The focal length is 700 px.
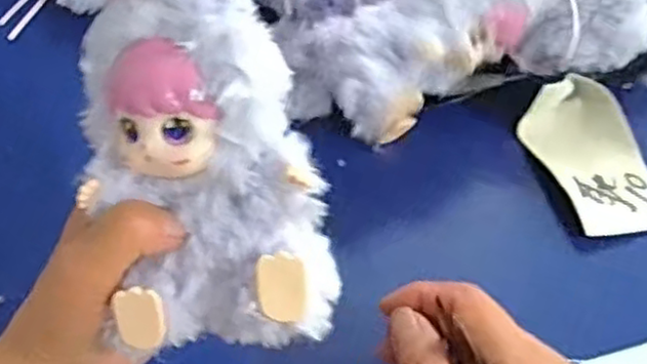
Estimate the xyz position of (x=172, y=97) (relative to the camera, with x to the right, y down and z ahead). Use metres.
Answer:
(-0.058, -0.032, 0.259)

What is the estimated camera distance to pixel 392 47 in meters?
0.421

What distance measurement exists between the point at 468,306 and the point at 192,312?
0.130m

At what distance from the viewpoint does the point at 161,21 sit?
0.261 metres

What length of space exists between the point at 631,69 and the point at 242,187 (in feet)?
1.174

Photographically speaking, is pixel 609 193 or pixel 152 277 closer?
pixel 152 277

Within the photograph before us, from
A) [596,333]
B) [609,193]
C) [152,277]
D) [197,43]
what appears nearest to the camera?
[197,43]

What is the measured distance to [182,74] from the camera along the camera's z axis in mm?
258

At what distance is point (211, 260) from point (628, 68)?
1.195 ft

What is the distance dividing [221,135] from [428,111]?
258 millimetres

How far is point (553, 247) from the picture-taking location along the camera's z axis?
18.12 inches

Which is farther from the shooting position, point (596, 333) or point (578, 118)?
point (578, 118)

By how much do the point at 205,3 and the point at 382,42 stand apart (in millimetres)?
179

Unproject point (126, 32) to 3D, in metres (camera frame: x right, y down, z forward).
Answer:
(-0.080, -0.061, 0.270)

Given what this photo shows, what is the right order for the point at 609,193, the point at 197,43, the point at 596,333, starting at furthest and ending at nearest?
the point at 609,193
the point at 596,333
the point at 197,43

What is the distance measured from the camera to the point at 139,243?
273mm

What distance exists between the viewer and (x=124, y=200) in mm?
280

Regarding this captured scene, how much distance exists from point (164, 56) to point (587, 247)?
1.002ft

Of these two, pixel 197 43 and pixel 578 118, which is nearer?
pixel 197 43

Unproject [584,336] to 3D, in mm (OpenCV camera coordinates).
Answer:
(139, 83, 440)

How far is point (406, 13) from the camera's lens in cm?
42.7

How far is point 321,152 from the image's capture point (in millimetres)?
472

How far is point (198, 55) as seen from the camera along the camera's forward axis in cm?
25.7
